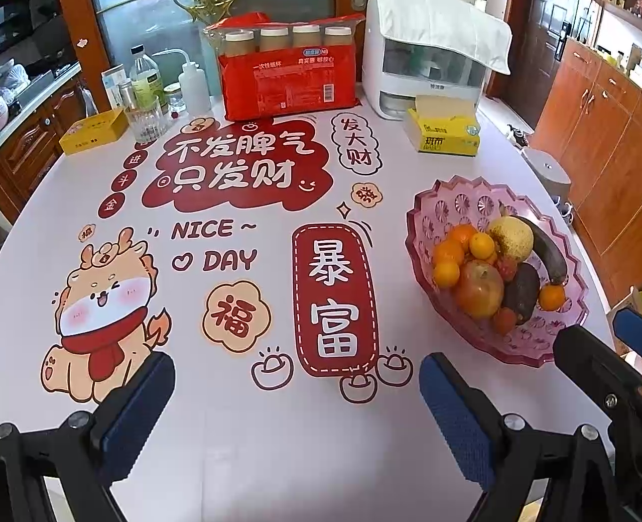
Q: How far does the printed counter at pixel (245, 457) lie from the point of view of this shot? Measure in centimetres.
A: 25.4 cm
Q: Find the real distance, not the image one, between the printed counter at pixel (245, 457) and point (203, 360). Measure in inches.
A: 4.6 in
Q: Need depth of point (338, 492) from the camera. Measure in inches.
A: 9.4 in
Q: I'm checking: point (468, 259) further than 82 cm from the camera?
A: no
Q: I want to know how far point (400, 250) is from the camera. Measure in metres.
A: 0.411 m
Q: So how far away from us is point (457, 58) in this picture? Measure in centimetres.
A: 48.3 cm
